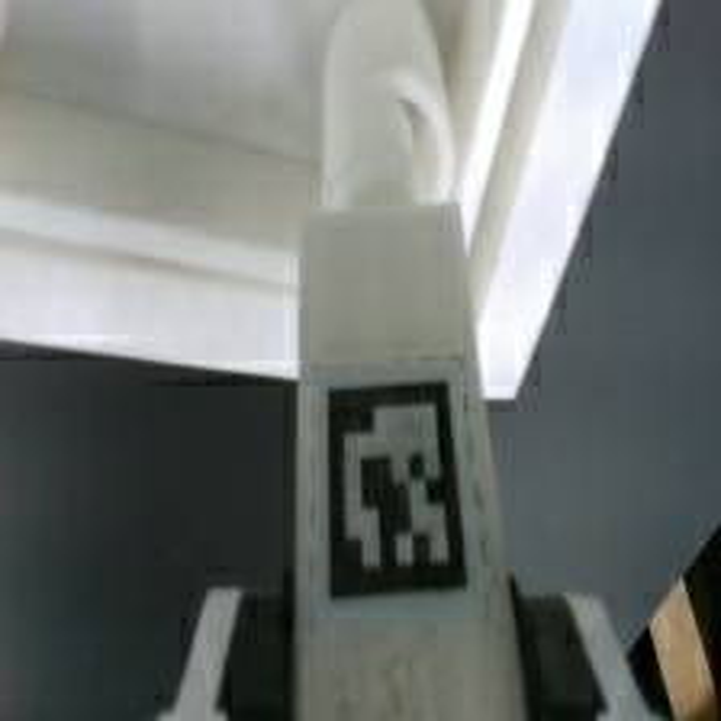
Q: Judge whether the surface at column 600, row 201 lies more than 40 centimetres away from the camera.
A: no
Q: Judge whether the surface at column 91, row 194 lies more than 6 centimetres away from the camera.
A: yes
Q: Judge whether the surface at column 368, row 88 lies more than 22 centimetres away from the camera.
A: no
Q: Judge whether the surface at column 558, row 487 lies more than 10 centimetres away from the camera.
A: yes
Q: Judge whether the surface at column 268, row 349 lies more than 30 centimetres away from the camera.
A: no
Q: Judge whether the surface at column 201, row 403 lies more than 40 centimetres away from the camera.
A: no
